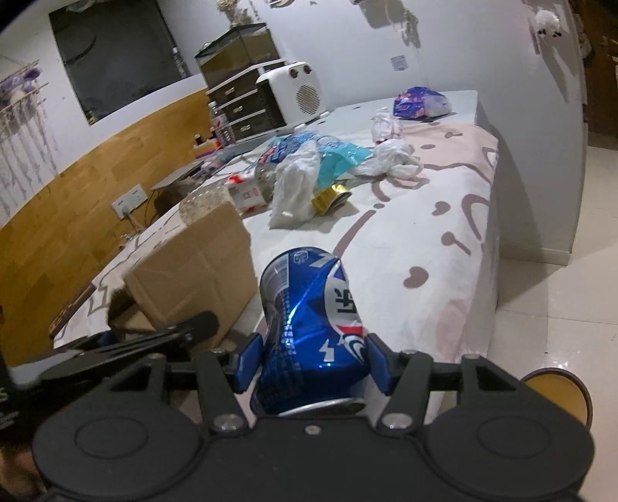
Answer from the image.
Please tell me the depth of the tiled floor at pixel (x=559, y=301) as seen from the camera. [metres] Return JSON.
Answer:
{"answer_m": 0.831}
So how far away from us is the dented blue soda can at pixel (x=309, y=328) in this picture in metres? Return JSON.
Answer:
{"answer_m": 0.119}
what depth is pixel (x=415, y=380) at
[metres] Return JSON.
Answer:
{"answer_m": 0.076}
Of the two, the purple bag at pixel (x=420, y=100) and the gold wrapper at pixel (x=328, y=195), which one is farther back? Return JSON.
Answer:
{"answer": "purple bag"}
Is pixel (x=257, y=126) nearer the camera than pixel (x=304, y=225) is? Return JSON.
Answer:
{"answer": false}
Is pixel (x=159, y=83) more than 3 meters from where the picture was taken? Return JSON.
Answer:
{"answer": false}
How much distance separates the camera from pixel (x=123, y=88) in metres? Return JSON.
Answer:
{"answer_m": 0.969}
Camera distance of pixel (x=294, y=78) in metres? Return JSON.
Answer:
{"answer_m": 0.809}
